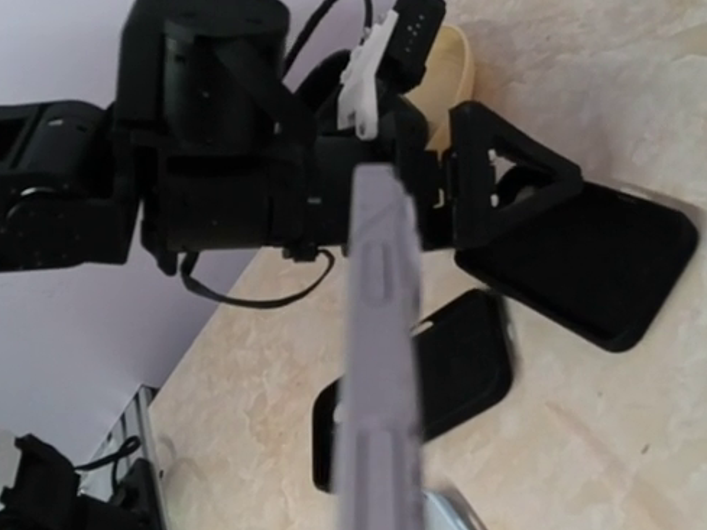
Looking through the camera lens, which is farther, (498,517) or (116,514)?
(116,514)

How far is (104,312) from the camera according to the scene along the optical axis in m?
0.743

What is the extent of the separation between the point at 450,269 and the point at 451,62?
205mm

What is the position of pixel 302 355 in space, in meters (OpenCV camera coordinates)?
(-0.038, 0.069, 0.556)

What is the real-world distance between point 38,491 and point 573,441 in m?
0.401

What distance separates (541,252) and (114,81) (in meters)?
0.451

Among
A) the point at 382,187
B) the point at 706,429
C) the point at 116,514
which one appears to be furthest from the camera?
the point at 116,514

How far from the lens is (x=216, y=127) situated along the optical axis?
12.14 inches

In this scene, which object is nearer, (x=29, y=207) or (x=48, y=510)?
(x=29, y=207)

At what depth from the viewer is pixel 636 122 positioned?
0.401 metres

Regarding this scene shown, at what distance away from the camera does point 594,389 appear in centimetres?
33.6

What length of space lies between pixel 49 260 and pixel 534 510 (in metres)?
0.254

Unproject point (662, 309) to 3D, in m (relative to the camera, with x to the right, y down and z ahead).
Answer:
(0.144, 0.020, 0.327)

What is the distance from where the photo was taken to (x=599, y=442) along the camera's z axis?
31.8cm

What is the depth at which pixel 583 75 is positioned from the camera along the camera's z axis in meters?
0.460

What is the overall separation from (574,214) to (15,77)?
51.2cm

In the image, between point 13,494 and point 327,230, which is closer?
point 327,230

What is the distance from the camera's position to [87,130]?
0.334 meters

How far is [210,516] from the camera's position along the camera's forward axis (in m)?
0.543

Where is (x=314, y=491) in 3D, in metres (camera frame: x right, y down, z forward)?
(-0.025, 0.146, 0.461)

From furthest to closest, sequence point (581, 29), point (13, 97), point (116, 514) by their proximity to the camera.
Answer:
point (13, 97) > point (116, 514) > point (581, 29)

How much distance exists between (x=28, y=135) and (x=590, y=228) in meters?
0.288

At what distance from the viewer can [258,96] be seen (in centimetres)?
30.1
